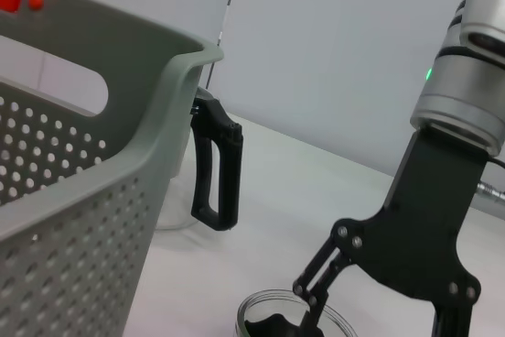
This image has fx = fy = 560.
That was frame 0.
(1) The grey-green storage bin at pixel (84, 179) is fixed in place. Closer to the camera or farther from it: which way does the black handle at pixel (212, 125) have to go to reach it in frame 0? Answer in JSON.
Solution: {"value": "closer"}
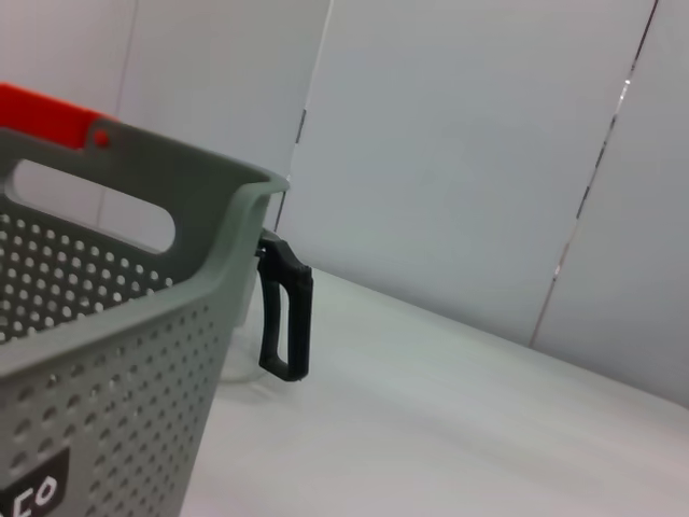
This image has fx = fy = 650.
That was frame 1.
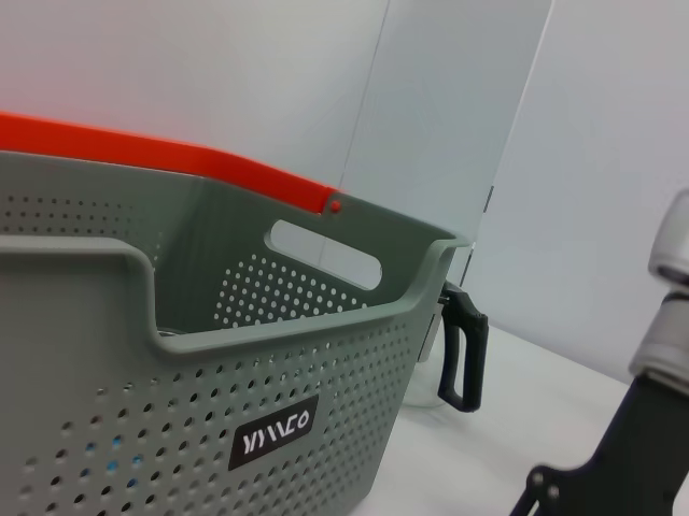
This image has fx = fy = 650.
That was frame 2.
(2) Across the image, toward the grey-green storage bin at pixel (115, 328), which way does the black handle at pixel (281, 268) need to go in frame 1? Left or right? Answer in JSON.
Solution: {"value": "left"}
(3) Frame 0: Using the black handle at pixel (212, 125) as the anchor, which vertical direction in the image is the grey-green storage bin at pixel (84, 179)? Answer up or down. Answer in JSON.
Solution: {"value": "down"}
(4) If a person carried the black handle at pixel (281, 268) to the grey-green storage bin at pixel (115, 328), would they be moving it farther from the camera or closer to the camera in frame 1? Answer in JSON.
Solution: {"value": "closer"}
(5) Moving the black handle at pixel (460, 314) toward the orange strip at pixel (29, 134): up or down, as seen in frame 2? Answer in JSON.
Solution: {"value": "up"}
